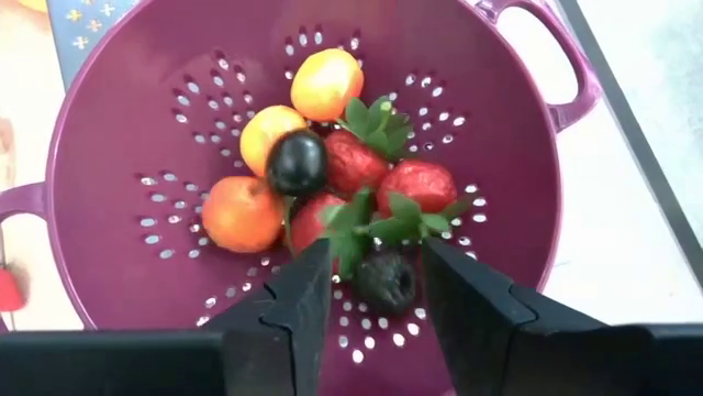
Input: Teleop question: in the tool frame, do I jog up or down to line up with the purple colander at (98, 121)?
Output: up
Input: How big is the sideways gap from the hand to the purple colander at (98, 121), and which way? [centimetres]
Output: 8.9 left
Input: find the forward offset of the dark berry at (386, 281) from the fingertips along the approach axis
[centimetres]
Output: 1.2
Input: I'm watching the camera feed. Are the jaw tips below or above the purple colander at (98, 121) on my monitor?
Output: below
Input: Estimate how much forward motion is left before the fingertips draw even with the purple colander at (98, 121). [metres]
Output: 0.016
